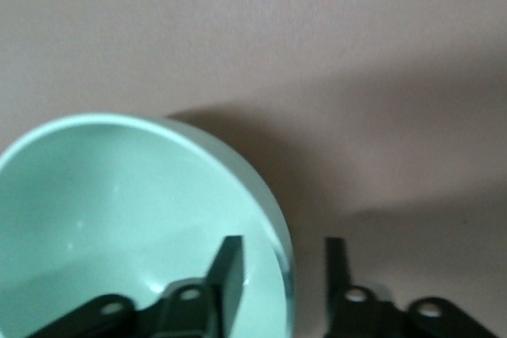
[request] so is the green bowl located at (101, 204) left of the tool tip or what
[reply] yes
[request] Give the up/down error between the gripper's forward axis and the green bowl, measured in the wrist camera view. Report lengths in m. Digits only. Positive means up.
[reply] 0.009
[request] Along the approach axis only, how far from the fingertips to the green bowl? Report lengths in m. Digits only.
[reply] 0.041
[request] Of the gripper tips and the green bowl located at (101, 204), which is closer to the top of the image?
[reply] the green bowl located at (101, 204)
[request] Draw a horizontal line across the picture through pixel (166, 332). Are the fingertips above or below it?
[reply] above
